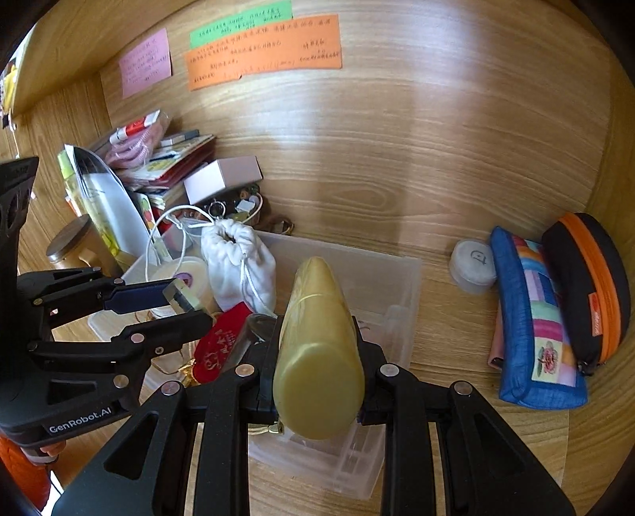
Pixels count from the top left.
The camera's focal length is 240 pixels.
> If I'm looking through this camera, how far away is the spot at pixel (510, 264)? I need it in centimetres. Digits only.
18.4
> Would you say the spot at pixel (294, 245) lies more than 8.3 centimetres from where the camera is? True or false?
true
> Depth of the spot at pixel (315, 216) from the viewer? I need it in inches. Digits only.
12.7
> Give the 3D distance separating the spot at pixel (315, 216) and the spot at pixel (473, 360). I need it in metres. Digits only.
0.256
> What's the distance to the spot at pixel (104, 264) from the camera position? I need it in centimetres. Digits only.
22.3
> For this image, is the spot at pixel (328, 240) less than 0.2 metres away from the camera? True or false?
false
